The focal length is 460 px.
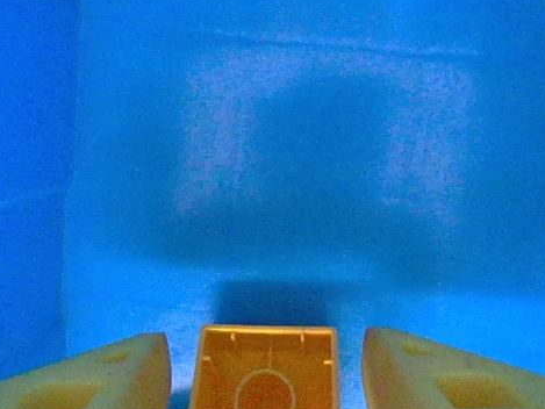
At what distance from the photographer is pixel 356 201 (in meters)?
0.11

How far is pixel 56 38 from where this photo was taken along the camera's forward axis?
0.10 meters

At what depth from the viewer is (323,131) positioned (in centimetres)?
10.7

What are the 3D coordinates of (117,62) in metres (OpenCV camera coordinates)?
(-0.038, -0.035, 0.108)

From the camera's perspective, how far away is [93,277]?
119 mm

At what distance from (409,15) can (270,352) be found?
8.1 cm

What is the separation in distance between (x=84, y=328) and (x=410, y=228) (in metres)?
0.09

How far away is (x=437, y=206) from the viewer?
0.11 meters

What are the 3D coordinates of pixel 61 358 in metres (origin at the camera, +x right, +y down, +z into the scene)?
(-0.055, 0.040, 0.118)

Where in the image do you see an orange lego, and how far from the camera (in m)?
[260, 395], 0.098 m

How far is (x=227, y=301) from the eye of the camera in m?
0.12

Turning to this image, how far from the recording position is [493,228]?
107 millimetres

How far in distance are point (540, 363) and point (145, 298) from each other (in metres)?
0.10

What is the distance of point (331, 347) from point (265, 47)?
0.07 meters

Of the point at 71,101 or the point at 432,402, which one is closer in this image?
the point at 432,402

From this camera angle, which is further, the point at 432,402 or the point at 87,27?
the point at 87,27

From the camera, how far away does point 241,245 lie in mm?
114
